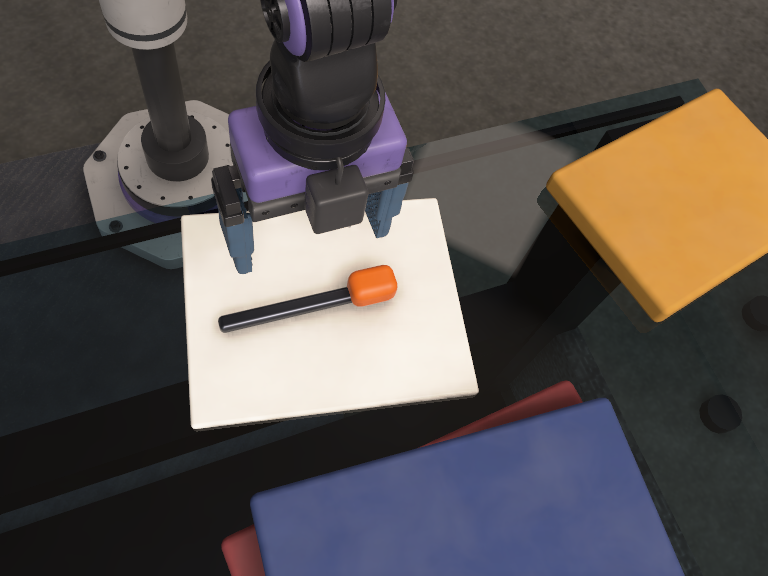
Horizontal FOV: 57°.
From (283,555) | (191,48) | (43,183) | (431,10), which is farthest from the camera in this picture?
(431,10)

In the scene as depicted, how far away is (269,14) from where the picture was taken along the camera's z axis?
31.7 cm

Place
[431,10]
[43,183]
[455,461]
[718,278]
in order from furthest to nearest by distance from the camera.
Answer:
1. [431,10]
2. [43,183]
3. [718,278]
4. [455,461]

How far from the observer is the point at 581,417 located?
49.9cm

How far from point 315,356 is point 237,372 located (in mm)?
60

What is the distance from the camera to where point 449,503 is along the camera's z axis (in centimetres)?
46.2

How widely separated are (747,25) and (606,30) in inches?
15.87

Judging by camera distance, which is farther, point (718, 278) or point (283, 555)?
point (718, 278)

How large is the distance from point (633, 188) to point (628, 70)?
1260 millimetres

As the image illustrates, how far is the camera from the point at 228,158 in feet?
4.497

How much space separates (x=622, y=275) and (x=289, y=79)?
0.378 m

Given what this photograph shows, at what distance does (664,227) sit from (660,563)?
0.952 ft

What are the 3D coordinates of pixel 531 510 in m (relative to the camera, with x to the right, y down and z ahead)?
(0.096, 0.146, 0.467)

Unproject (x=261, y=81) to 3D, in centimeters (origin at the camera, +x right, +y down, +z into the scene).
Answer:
(-6.6, -11.1, 38.2)

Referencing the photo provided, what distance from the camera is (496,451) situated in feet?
1.577

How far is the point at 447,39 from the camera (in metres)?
1.722

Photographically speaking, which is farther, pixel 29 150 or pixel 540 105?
pixel 540 105

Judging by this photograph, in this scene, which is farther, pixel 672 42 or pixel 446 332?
pixel 672 42

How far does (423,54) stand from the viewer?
5.551 ft

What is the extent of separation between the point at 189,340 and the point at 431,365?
0.616ft

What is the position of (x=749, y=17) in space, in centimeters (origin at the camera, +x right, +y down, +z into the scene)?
(96.9, -71.7, 189.3)

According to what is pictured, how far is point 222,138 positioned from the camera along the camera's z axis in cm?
138.8

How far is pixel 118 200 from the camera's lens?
137.4 centimetres
